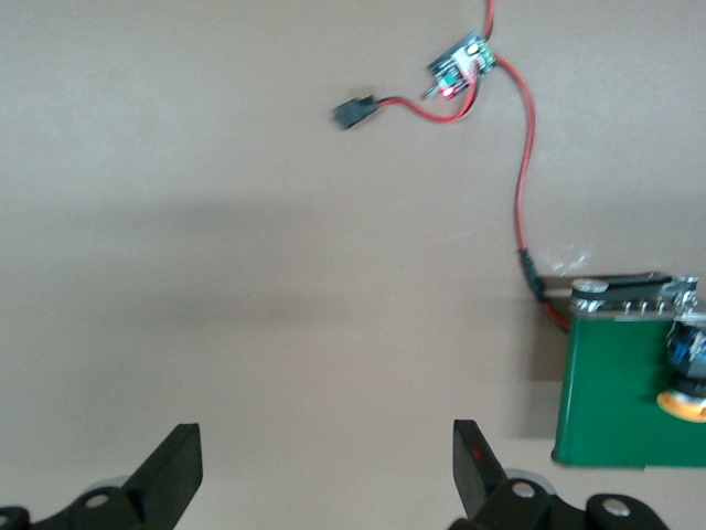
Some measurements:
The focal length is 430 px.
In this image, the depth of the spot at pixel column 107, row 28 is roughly 381 millimetres.
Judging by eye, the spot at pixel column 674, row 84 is 378 millimetres from the camera.
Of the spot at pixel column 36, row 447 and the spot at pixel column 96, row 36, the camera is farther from the spot at pixel column 36, row 447.
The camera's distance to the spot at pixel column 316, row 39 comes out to 378 millimetres.
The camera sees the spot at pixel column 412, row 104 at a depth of 388 millimetres.
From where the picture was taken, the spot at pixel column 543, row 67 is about 378 millimetres away.
